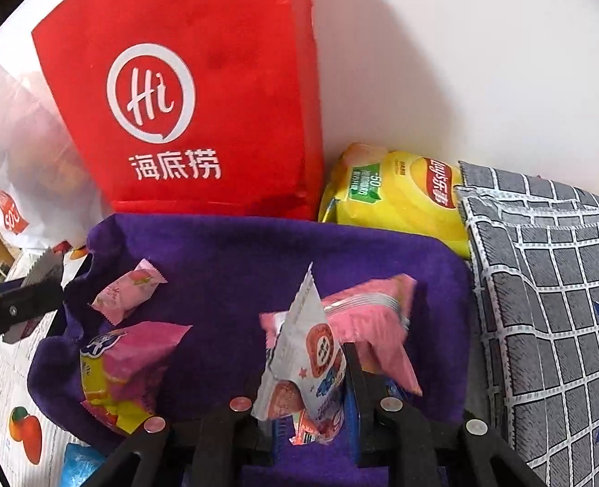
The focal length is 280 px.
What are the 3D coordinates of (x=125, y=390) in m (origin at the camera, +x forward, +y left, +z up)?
(0.116, 0.096, -0.075)

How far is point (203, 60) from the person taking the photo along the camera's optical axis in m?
0.14

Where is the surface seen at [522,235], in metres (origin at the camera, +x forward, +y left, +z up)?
(0.194, -0.198, 0.014)

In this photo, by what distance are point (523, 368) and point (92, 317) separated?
1.105 ft

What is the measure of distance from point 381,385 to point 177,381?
0.16 m

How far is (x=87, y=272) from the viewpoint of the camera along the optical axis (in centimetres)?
20.8

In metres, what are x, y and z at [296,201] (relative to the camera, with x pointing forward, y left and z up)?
(0.218, 0.002, 0.033)

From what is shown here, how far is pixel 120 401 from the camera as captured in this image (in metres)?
0.12

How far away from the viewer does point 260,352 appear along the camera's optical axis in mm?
187

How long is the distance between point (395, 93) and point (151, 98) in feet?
0.70

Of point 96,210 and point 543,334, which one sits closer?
point 543,334

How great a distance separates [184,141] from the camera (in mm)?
189

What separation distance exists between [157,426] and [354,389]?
0.06 m

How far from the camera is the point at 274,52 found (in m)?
0.13

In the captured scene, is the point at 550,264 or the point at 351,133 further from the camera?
the point at 351,133

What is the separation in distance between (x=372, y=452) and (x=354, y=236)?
0.17 m

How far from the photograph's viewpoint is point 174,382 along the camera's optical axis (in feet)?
0.57

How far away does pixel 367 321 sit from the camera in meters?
0.13

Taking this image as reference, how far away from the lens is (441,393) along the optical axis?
13.3 centimetres

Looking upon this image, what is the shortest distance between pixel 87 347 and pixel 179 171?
150mm

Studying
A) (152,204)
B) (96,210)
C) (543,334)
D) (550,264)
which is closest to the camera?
(543,334)

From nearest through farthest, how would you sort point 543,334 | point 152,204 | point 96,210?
point 543,334 → point 152,204 → point 96,210

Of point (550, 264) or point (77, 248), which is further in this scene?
point (77, 248)
